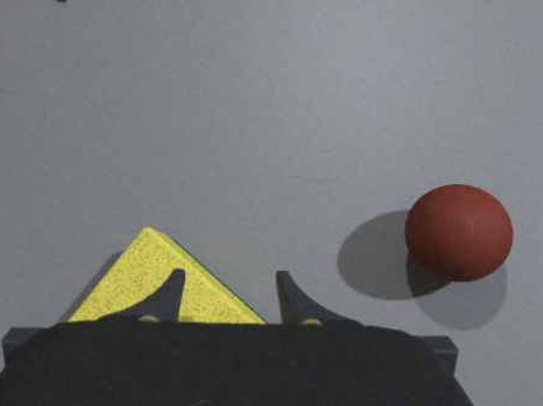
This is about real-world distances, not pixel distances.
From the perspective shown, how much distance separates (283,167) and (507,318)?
0.392 feet

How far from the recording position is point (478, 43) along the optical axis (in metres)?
0.242

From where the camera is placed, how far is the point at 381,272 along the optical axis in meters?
0.223

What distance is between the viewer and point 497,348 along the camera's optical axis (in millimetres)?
206

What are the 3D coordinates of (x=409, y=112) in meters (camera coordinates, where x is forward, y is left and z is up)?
(0.240, -0.068, 0.045)

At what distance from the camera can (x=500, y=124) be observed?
22.9cm

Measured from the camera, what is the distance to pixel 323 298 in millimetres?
226

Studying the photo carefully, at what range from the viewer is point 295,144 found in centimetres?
24.9

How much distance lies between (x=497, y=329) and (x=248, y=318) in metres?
0.103

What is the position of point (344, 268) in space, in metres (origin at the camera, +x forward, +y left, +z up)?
(0.227, -0.034, -0.031)

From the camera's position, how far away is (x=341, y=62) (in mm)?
256

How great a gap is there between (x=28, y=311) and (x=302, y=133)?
0.181 meters

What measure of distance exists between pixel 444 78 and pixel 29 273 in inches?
9.74

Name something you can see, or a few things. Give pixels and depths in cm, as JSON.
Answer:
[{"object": "ball", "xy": [459, 233], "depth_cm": 18.3}]

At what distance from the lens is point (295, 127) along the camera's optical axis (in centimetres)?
25.2
